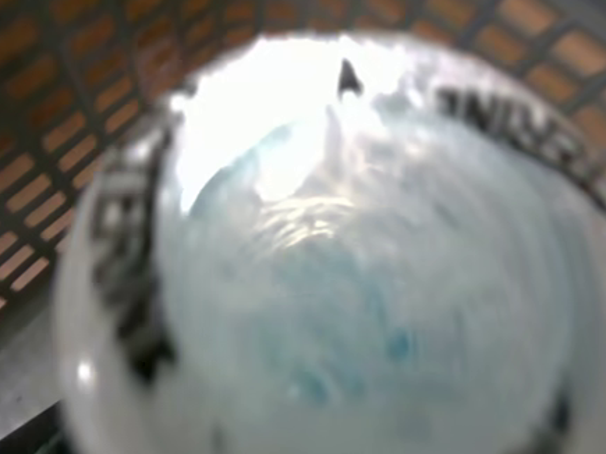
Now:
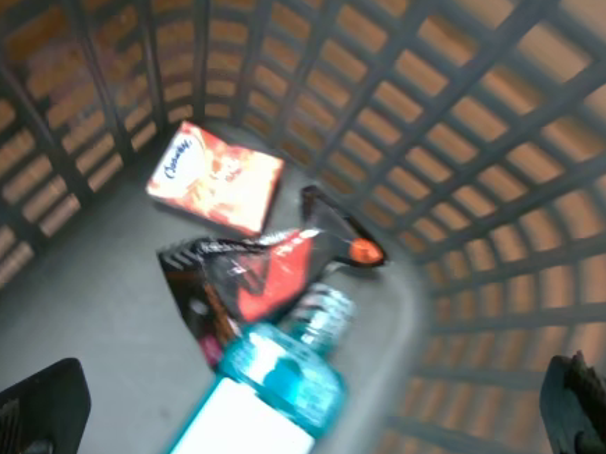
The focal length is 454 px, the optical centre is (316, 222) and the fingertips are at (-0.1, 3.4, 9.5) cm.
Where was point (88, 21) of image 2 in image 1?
[181, 26]
